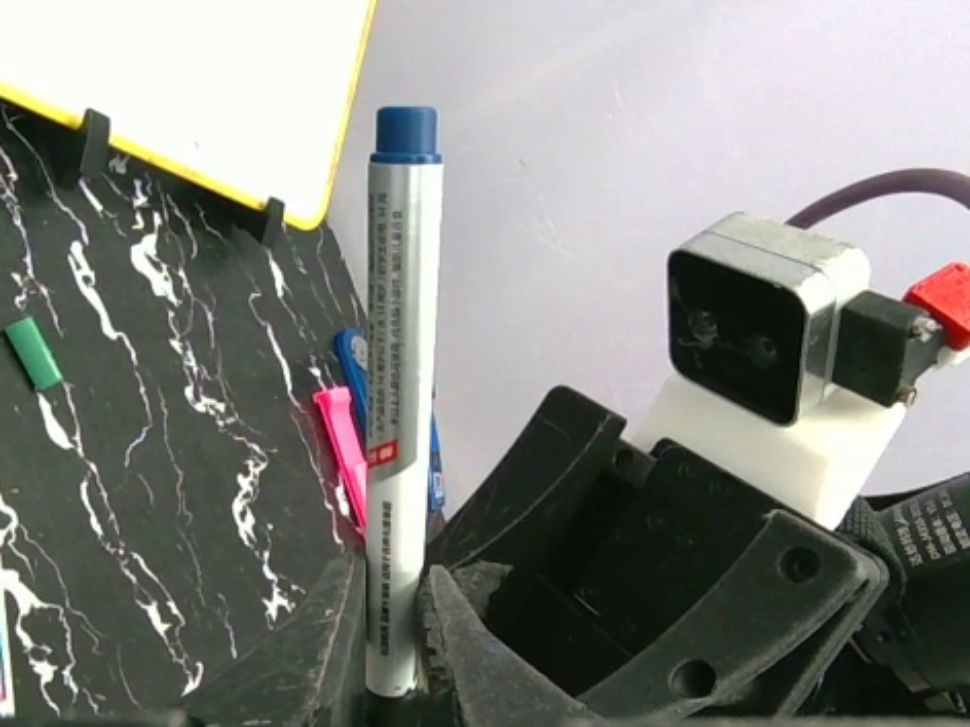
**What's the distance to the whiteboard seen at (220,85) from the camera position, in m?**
About 0.455 metres

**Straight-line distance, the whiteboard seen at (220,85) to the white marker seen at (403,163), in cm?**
About 40.0 centimetres

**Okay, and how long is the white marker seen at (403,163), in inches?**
About 3.9 inches

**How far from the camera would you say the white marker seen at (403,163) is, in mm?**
About 112 millimetres

